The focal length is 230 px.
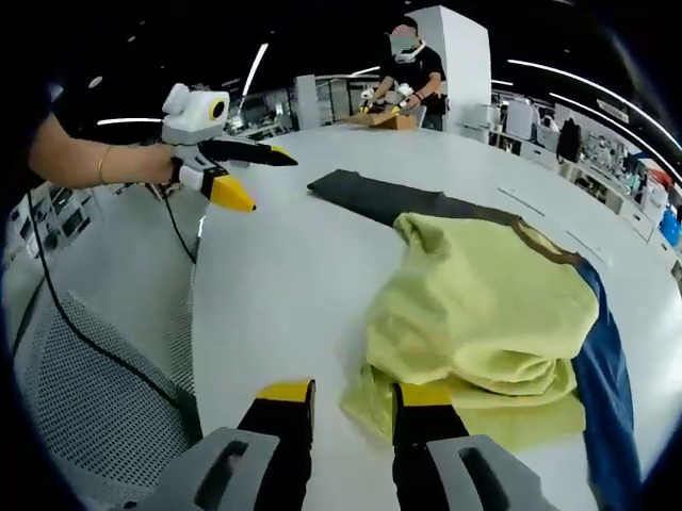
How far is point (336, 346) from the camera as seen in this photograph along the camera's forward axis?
164 millimetres

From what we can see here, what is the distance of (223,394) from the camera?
0.139 m

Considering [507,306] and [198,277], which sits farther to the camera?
[198,277]

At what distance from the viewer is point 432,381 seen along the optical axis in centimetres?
13.1

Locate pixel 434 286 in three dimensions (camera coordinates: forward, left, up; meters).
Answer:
(0.138, -0.054, -0.007)

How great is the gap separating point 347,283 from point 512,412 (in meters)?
0.176

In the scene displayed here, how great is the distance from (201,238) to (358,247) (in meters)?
0.280

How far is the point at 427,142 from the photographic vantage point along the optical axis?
0.719 meters

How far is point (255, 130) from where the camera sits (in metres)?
3.924

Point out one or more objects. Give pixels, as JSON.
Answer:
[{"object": "person", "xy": [410, 60]}]

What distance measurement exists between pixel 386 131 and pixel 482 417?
117.7cm

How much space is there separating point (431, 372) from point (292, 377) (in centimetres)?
9.6

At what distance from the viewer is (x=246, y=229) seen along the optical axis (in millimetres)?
319

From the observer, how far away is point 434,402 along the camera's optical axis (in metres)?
0.077

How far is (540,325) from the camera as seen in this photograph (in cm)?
13.9

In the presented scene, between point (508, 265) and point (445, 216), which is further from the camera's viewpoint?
point (445, 216)

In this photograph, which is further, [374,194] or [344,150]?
[344,150]

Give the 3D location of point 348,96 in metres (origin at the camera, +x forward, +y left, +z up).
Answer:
(4.643, 0.037, 4.829)
